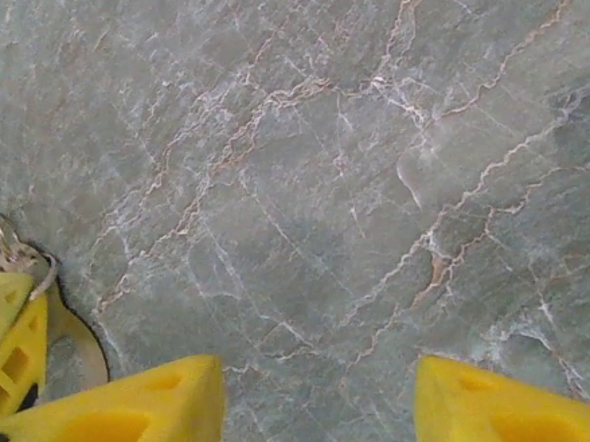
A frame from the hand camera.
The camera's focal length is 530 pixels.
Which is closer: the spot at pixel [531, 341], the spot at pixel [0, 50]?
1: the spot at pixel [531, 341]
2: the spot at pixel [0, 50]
1
